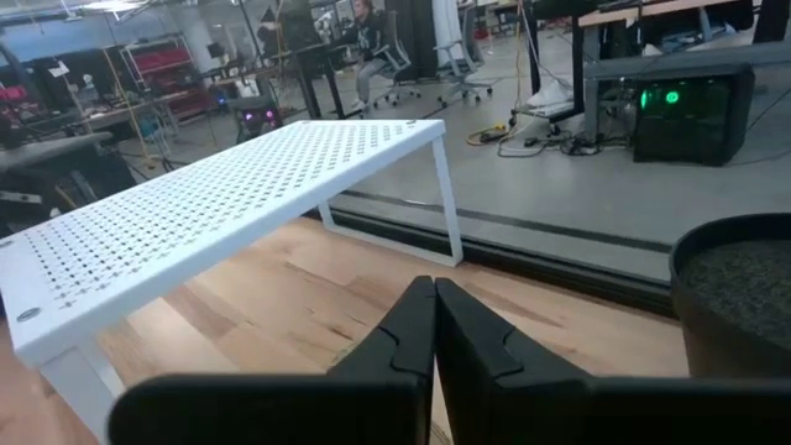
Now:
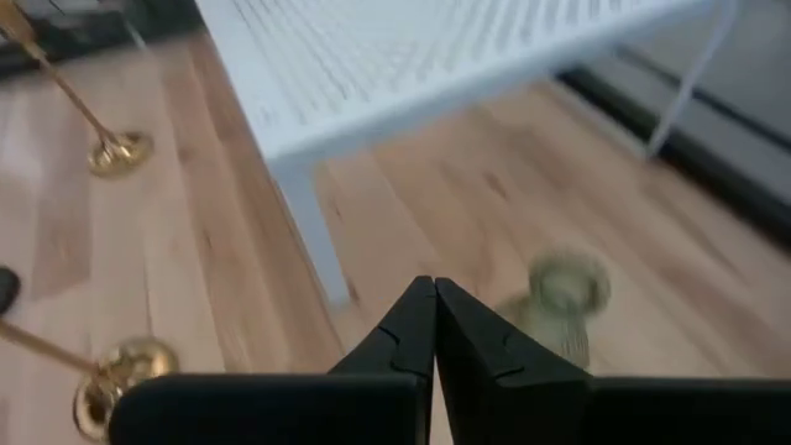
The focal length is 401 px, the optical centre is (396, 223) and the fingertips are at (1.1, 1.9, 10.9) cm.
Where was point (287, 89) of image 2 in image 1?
[57, 286]
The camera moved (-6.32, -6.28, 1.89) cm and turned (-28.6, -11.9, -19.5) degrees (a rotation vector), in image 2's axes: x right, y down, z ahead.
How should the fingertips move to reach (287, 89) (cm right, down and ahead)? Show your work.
Same point in image 1: (57, 286)
Lens distortion: small
Without the rotation = (57, 286) rotated by (28.6, 11.9, 19.5) degrees = (184, -15)
Parallax in y = -15 - 89 = -104 px
Pixels from centre = -15 - 223 = -238 px
Depth = (focal length · move down - pixels from centre · move ahead) / parallax = (401 · (-6.28) - (-238) · 1.89) / (-104) = (-2518.28 - (-449.82)) / (-104) = -2068.46 / (-104) = 19.9 cm
Right of the camera = (x - centre x) · depth / focal length = (287 - 396) · 19.9 / 401 = -5.4 cm
Down from the camera = (y - centre y) · depth / focal length = (89 - 223) · 19.9 / 401 = -6.6 cm
Offset = (right, down, depth) - fingertips = (-5.4, -6.6, 19.9) - (1.1, 1.9, 10.9) = (-6.5, -8.5, 9.0) cm
Would the fingertips close on that exact spot? no
